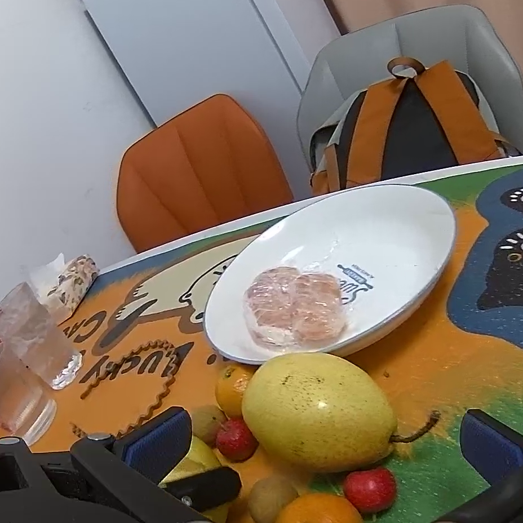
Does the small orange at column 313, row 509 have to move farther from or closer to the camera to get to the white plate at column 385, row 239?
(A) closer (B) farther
B
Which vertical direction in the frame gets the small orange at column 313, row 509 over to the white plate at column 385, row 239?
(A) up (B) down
A
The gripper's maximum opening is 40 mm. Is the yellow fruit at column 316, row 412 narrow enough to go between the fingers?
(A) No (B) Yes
A
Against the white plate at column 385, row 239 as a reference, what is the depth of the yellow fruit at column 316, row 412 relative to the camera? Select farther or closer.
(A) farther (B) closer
B
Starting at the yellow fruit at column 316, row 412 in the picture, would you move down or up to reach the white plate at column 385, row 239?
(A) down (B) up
B
